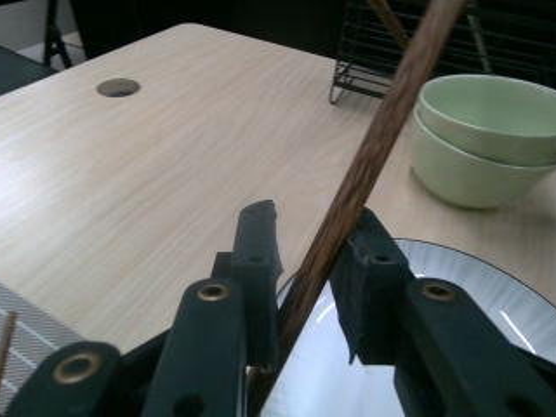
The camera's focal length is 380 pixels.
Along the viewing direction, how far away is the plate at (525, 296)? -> About 22.2 cm.
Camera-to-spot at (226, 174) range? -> About 33.8 cm.
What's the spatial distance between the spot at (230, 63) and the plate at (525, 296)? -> About 44.0 cm.
